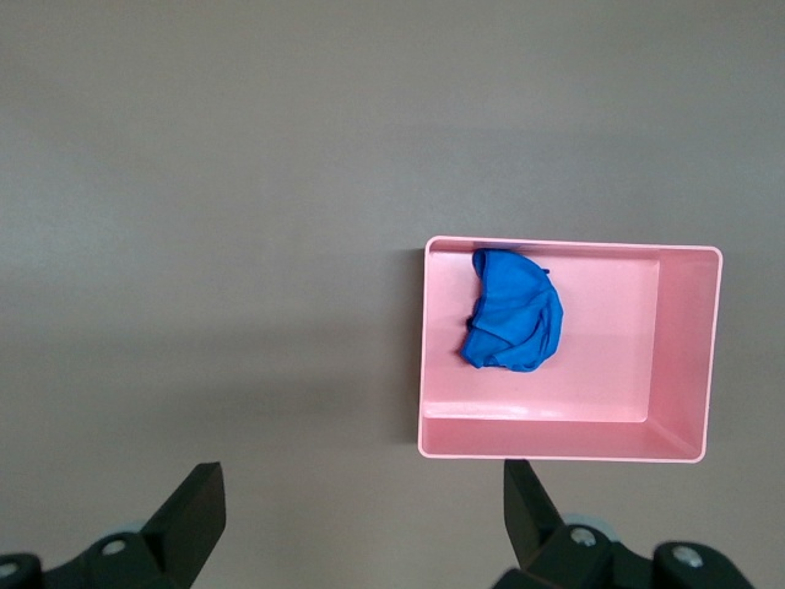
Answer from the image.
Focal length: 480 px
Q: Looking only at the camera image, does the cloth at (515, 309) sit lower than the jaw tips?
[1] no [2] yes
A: 1
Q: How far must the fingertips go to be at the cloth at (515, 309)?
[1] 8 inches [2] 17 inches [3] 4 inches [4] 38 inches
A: 2
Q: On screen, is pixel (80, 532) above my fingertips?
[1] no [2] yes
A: 1
